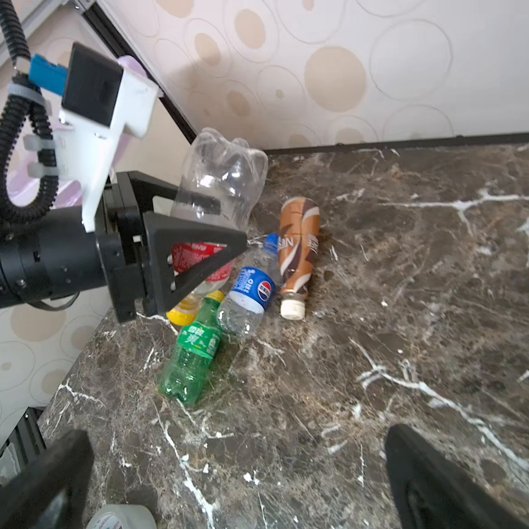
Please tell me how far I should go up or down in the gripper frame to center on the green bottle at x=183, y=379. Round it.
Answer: down 9 inches
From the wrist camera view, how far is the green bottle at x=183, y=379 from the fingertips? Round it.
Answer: 14 inches
